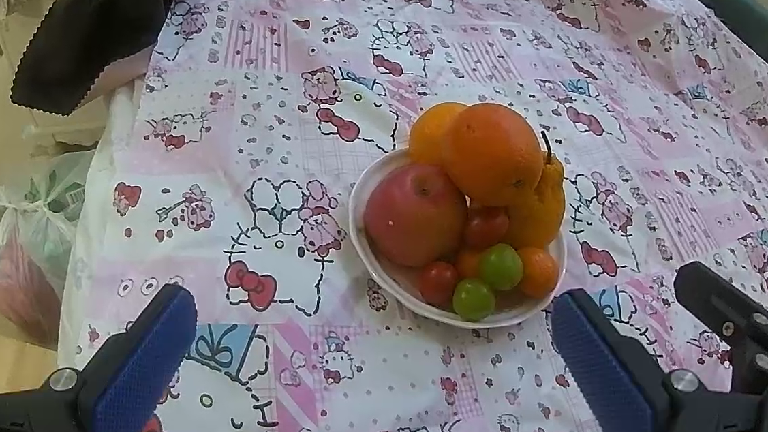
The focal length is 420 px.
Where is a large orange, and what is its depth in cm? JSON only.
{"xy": [497, 155], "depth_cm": 26.6}
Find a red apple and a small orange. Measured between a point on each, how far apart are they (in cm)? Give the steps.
Red apple: pixel (415, 217), depth ≈ 30.3 cm
Small orange: pixel (538, 271), depth ≈ 29.6 cm
Gap across the image ≈ 10.4 cm
Depth gap = 30.3 - 29.6 = 0.7 cm
Distance = sqrt(gap across the image^2 + depth gap^2) = sqrt(10.4^2 + 0.7^2) = 10.4 cm
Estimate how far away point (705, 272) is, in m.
0.12
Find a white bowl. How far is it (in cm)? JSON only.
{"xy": [497, 319], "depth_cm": 29.3}
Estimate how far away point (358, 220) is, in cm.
33.9
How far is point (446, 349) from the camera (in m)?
0.29
